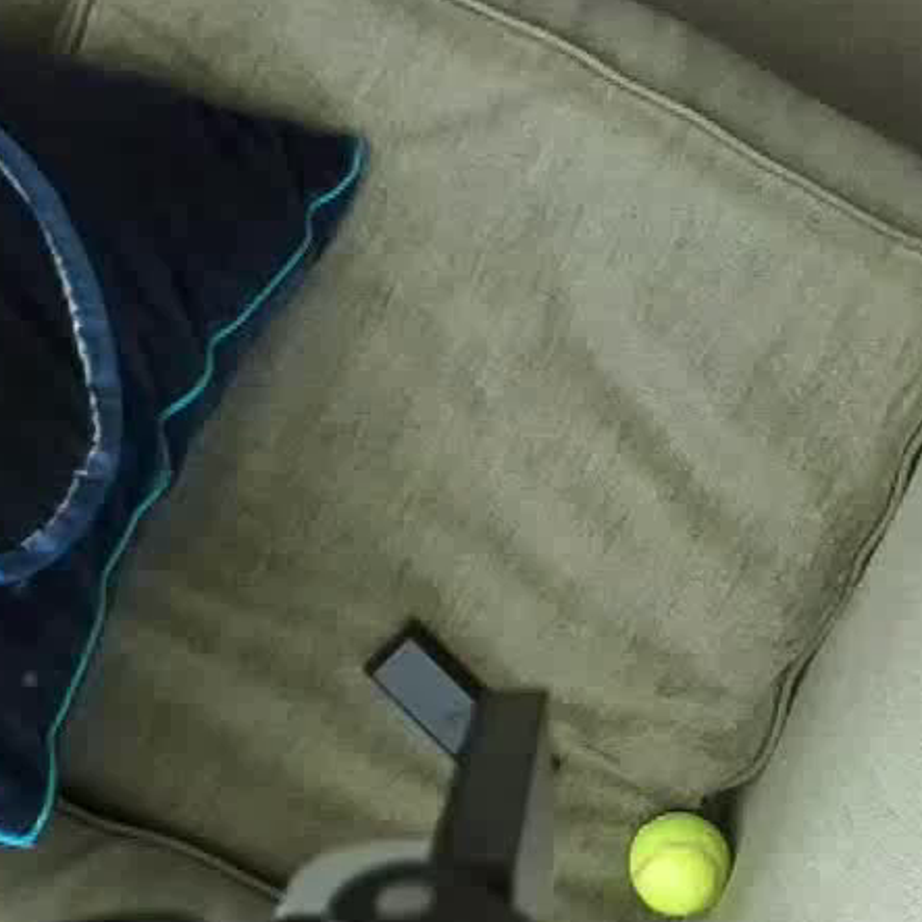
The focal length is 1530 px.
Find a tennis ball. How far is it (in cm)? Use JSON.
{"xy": [679, 862], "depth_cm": 61.0}
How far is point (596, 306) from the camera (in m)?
0.585
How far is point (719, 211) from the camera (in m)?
0.577
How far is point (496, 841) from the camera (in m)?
0.127
